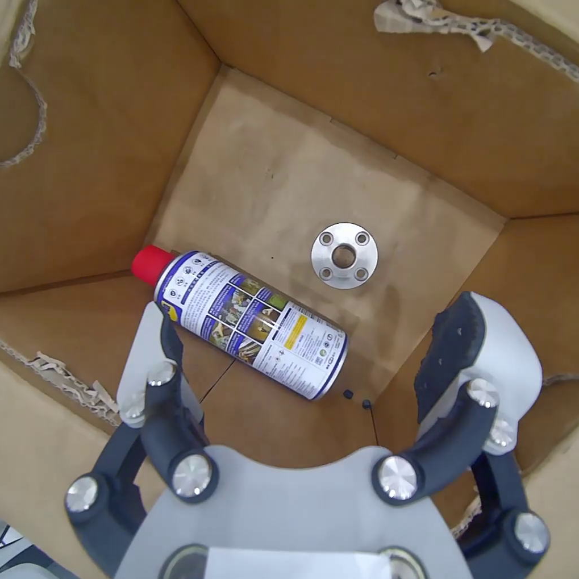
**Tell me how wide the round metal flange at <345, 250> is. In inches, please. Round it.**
2 in

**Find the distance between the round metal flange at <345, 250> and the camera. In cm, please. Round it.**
25 cm

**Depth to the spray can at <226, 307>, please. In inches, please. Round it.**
8 in

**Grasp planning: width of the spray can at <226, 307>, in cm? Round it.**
6 cm

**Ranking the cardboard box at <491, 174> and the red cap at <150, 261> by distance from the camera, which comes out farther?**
The red cap

